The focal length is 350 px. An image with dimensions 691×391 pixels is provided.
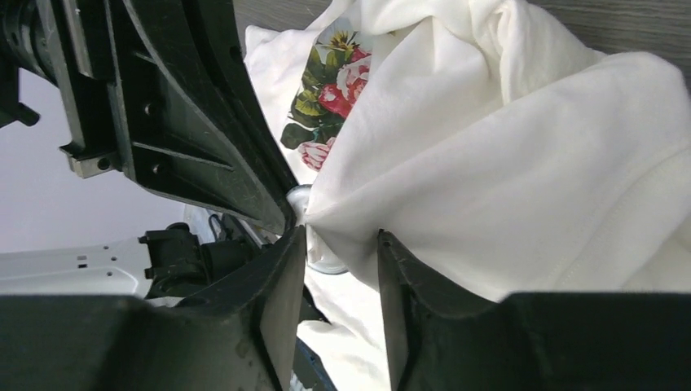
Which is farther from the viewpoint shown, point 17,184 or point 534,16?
point 17,184

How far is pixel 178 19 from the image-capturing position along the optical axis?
0.139 metres

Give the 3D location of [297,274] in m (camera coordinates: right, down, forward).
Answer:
(-0.018, 0.028, 0.126)

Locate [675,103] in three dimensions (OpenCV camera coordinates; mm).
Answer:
(137, -39, 146)

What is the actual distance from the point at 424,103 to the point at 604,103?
2.94 inches

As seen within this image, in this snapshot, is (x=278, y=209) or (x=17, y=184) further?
(x=17, y=184)

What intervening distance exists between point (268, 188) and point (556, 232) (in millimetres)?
125

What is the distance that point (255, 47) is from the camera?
1.533ft

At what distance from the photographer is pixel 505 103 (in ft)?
0.551

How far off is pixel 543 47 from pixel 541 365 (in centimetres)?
17.7

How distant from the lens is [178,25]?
0.455ft

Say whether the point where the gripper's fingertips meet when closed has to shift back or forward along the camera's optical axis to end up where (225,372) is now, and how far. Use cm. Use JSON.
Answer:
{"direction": "back", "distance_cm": 9.1}

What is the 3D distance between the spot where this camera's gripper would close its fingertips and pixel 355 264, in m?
0.016

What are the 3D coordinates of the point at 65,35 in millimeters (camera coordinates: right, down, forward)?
(-109, -63, 135)

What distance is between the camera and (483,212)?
15.1cm

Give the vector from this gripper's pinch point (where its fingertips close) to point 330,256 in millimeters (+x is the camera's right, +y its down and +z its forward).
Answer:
(-4, 9, 6)

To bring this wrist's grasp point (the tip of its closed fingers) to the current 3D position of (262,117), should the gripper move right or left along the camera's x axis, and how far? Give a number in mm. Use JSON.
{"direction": "left", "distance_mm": 36}

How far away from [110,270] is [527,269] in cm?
42.8

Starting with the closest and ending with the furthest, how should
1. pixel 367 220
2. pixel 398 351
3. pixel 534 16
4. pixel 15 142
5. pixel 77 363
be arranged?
pixel 77 363
pixel 398 351
pixel 367 220
pixel 534 16
pixel 15 142

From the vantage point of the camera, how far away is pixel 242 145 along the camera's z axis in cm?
14.9

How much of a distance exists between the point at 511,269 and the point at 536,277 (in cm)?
1.2

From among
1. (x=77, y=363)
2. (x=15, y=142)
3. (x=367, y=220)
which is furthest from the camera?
(x=15, y=142)

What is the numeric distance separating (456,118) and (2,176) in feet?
2.338

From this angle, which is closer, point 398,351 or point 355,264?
point 398,351

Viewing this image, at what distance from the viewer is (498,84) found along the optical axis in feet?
0.581

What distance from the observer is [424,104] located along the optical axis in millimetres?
160

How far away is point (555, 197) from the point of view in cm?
14.9
